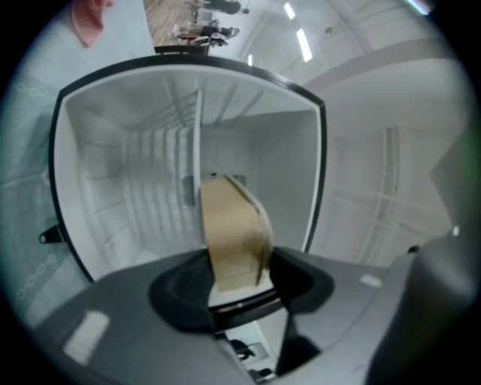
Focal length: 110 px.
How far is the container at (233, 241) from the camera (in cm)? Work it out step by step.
True span ≈ 4.9 cm
Edges: (204, 237), (270, 225)
Apparent span = √((270 - 204)² + (237 - 225)²) = 67 px
Distance = focal length × true span / apparent span = 110 × 4.9 / 67 = 8.0 cm
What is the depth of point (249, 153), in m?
0.330
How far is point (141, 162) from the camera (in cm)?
23.8
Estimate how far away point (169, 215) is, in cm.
29.2
